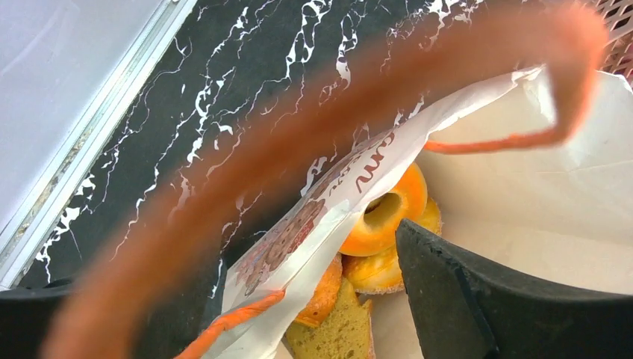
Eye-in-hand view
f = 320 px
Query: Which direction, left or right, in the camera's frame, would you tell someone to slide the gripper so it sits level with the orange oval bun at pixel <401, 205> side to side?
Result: right
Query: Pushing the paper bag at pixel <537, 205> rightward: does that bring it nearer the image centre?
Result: no
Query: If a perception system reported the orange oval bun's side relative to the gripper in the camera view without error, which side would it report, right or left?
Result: right
